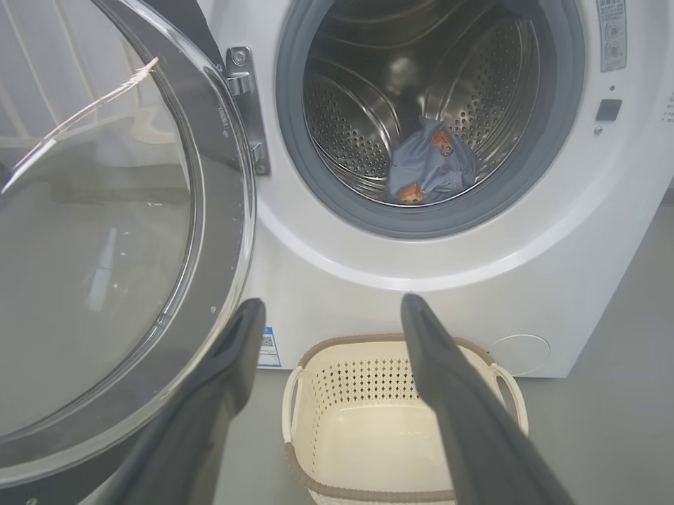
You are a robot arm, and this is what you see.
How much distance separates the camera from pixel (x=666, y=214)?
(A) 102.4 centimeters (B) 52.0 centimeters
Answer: A
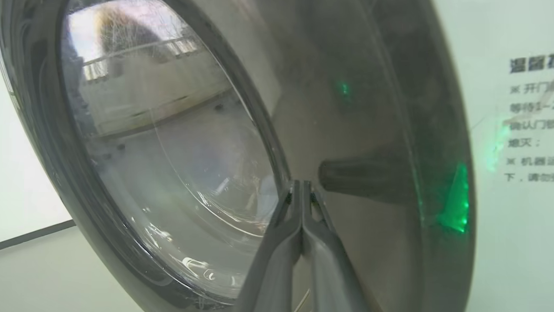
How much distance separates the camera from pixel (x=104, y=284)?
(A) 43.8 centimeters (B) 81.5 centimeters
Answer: B
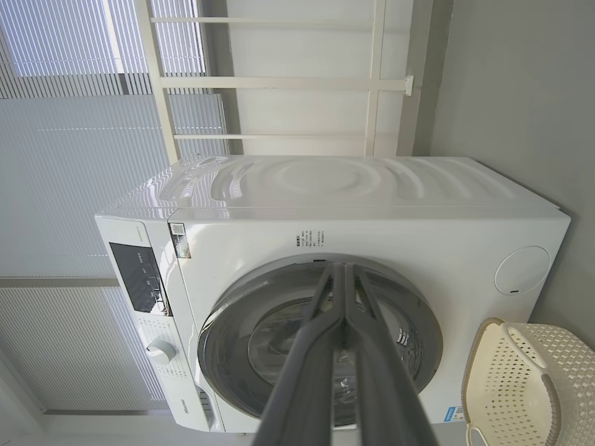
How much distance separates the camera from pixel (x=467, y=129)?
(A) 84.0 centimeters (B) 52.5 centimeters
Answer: A
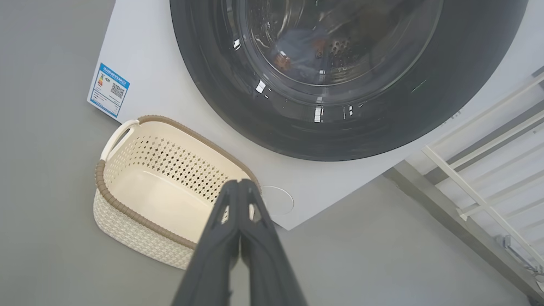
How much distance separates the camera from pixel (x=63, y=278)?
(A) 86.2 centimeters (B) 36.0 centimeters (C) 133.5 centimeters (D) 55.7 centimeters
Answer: B
